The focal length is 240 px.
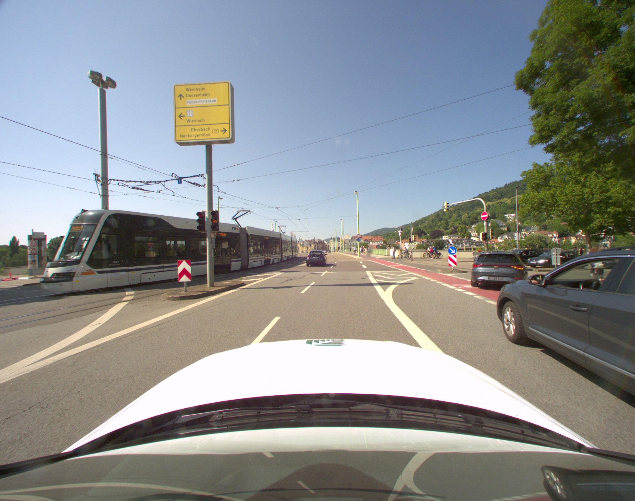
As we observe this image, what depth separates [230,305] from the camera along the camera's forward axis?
6.66 meters

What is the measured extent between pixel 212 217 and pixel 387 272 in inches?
417

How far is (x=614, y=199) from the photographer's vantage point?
26.6 meters

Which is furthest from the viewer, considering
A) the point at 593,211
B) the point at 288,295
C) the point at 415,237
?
the point at 593,211

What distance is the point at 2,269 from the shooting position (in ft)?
113

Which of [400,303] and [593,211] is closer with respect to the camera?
[400,303]

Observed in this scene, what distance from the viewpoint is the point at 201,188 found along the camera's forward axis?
921 centimetres

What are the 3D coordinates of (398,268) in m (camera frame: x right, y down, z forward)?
(6.03, 1.49, 18.79)

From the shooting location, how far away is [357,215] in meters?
38.8

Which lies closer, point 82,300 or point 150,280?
point 82,300

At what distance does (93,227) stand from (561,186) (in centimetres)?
4998

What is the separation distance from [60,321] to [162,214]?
8.22 meters

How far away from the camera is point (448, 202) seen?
22.2 meters

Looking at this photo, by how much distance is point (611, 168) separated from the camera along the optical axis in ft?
65.0

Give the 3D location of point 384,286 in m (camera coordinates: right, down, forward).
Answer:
(2.51, 1.49, 9.54)

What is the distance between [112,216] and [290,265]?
14.7 metres

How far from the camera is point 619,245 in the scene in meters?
2.43

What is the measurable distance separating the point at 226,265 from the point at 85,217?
7.81 meters

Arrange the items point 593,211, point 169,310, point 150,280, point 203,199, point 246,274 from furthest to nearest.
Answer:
1. point 593,211
2. point 246,274
3. point 150,280
4. point 203,199
5. point 169,310

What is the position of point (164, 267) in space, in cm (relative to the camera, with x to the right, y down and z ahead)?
(-834, 95, 1260)

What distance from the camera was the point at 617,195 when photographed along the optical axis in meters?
26.3

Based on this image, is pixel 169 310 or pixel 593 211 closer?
pixel 169 310

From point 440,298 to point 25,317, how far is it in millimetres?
11329
